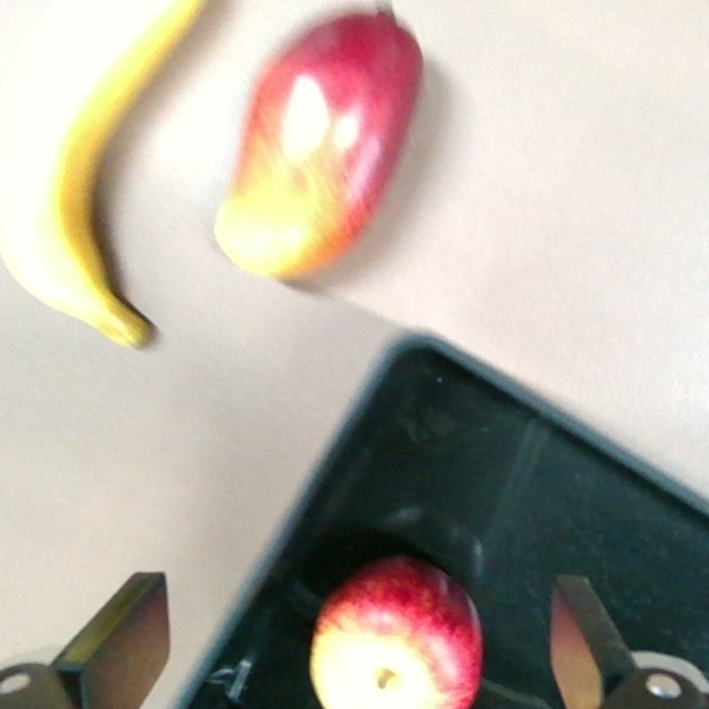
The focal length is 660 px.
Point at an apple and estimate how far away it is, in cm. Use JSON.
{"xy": [398, 635], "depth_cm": 26.3}
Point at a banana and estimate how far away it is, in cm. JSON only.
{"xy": [110, 32], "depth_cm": 28.6}
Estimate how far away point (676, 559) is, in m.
0.304
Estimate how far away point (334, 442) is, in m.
0.324
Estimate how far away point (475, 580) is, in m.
0.321
